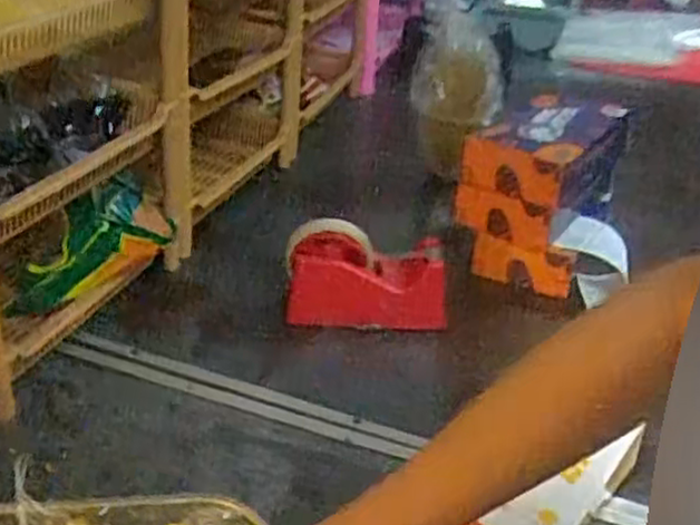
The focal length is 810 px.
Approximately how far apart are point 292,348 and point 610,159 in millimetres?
418

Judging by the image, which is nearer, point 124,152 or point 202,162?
point 124,152

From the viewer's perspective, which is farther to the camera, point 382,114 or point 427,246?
point 382,114

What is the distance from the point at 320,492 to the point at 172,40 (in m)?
0.437

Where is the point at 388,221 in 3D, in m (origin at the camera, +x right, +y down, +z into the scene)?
(0.051, -0.058, 1.111)

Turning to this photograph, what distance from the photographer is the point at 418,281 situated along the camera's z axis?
817 millimetres

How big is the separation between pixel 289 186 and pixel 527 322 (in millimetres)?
401

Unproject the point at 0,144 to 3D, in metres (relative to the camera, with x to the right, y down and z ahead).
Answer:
(-0.316, -0.107, 0.709)

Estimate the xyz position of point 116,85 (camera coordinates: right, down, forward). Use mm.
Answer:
(-237, -180, 797)

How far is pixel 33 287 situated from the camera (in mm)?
786

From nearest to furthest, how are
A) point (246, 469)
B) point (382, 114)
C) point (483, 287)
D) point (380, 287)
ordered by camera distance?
1. point (246, 469)
2. point (380, 287)
3. point (483, 287)
4. point (382, 114)

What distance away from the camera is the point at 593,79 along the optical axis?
1.486 metres

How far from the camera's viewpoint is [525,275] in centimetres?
89.3

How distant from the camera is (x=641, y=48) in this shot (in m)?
1.509

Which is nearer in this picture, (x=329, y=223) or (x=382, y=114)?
(x=329, y=223)

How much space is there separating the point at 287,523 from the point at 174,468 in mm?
103

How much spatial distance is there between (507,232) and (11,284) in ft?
1.703

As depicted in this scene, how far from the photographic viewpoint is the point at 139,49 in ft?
2.497

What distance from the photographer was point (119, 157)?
72.8cm

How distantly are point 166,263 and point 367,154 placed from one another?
398 mm

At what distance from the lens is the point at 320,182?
3.716 ft

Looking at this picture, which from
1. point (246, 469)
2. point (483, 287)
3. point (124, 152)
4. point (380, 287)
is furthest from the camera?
point (483, 287)

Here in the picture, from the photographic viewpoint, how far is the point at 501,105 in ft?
3.581
